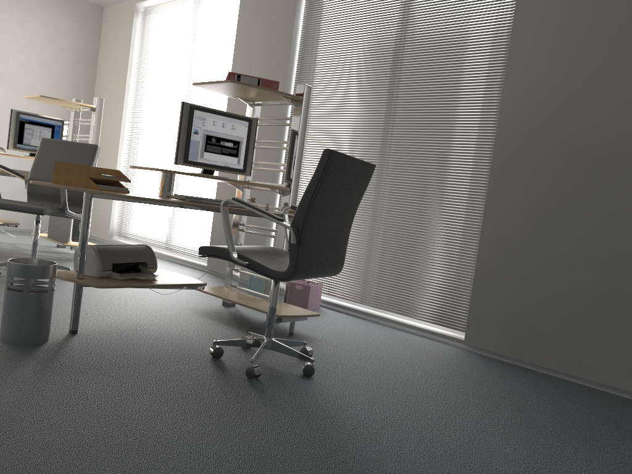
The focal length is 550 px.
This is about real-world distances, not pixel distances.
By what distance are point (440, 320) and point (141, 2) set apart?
5273 millimetres

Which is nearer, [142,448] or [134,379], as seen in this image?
[142,448]

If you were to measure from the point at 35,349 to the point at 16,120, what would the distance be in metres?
3.44

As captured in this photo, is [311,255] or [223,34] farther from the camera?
[223,34]

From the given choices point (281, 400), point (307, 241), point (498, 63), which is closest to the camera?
point (281, 400)

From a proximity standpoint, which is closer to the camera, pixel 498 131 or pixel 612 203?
pixel 612 203

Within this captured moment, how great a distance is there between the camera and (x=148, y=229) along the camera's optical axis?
654 cm

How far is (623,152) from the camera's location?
3049 millimetres

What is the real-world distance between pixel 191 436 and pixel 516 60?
297 centimetres

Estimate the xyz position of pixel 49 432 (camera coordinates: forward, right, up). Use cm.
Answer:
(169, -82, -60)

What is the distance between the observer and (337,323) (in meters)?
3.87

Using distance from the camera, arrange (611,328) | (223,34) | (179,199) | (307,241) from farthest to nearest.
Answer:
(223,34), (611,328), (179,199), (307,241)

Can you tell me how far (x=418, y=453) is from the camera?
1896 millimetres

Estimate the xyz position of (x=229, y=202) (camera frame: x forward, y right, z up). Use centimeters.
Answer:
(250, -40, 16)

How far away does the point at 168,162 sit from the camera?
6105 mm

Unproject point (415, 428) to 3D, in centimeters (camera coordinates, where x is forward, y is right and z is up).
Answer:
(212, 38, -74)

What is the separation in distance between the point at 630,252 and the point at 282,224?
1988 mm

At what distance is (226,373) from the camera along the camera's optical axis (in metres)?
2.47

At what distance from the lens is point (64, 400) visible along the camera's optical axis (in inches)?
76.3

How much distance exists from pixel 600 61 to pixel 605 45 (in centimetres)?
9

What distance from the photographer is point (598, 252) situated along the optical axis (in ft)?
10.2

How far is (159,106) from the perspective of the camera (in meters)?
6.50

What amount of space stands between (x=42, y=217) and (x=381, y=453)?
6357 mm
